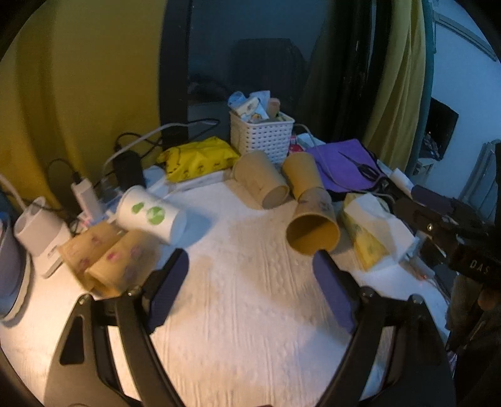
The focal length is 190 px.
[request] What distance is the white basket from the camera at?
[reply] approximately 33.5 centimeters
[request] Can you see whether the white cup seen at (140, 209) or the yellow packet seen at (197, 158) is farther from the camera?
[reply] the yellow packet
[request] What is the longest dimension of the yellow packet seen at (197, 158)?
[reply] approximately 12.7 centimeters
